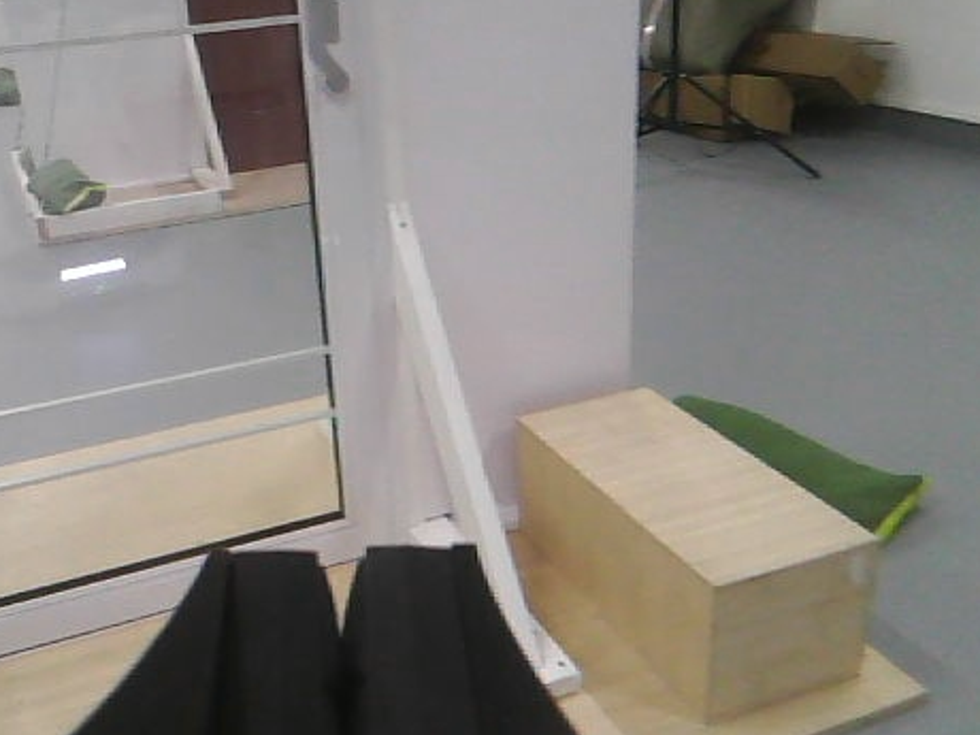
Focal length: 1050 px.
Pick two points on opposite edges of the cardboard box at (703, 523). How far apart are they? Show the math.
True span ≈ 30.8 cm
Edges: (626, 642), (749, 455)
Span in pixels = √((749 - 626)² + (642 - 455)²) = 224 px
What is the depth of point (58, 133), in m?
1.313
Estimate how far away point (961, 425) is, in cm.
194.0
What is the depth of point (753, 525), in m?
1.325
